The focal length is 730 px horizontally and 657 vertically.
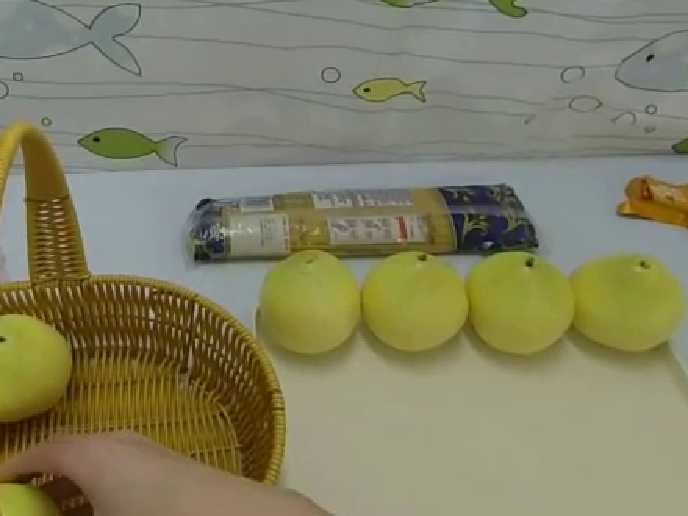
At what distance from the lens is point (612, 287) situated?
0.562 m

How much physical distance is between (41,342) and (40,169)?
127mm

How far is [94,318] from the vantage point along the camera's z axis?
513 mm

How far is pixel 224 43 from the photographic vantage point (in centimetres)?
61.5

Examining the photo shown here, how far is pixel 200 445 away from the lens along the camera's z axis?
1.646ft

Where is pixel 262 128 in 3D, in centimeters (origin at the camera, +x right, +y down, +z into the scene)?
(-7.5, -13.4, 67.9)

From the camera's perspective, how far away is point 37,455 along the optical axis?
1.262 feet

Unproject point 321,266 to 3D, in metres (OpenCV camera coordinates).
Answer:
(-0.016, 0.006, 0.519)

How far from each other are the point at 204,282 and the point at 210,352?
117 millimetres

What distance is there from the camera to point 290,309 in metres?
0.526

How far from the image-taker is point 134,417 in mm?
511

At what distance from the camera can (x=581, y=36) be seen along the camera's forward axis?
0.660 meters

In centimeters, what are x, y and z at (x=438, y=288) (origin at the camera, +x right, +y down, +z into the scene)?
(6.3, 2.2, 54.5)

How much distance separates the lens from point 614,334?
1.918 ft

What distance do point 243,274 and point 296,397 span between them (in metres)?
0.133
